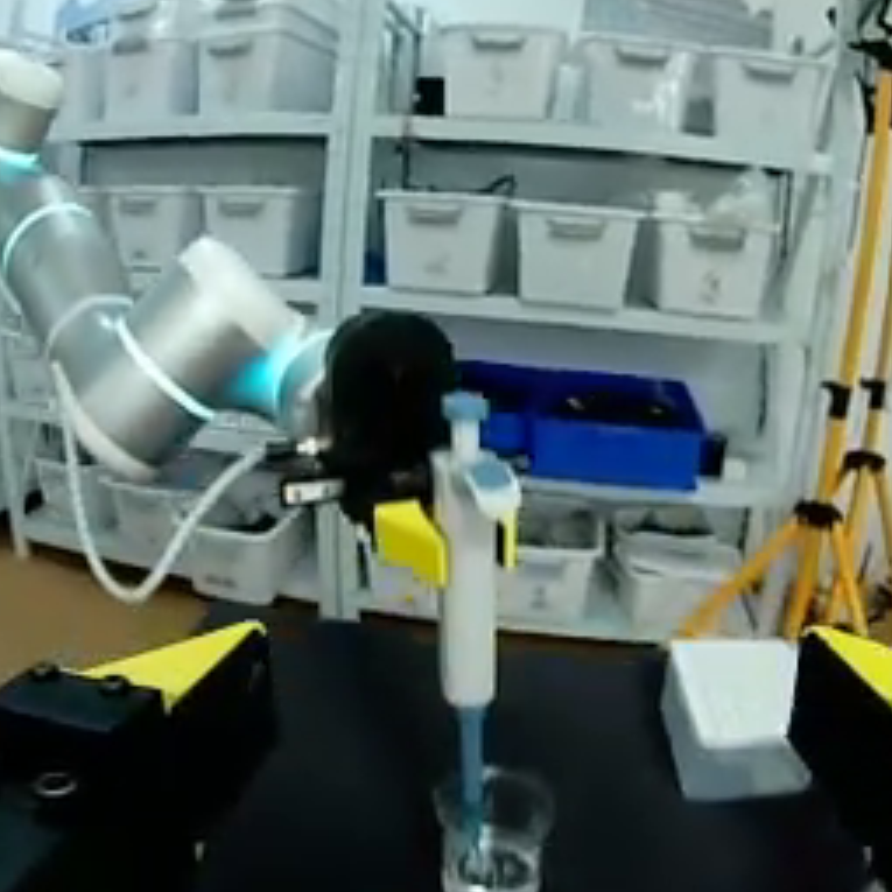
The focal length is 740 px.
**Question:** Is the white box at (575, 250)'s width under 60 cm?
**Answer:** Yep.

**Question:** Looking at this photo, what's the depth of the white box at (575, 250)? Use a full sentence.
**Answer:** Relative to the camera, the white box at (575, 250) sits at a depth of 1629 mm.

